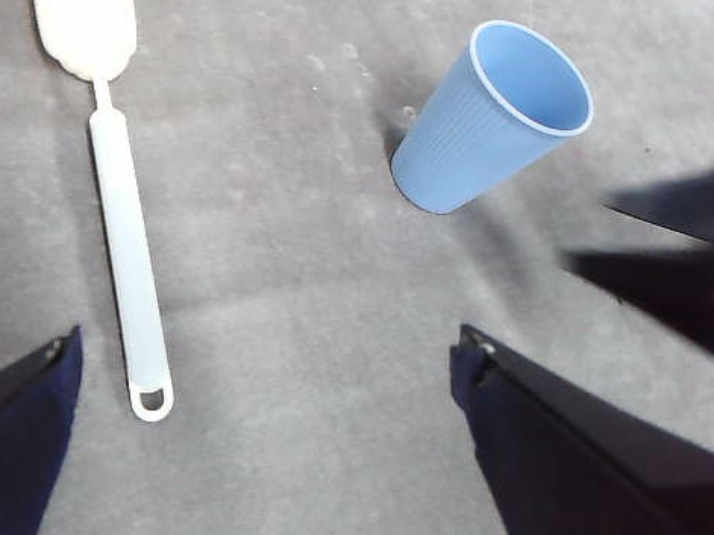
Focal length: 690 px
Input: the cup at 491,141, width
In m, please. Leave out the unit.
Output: 0.073
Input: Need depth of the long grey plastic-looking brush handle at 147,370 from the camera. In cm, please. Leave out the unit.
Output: 31.3
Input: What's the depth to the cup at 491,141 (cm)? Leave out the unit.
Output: 39.3
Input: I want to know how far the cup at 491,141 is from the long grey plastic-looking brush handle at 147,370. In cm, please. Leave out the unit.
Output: 22.8
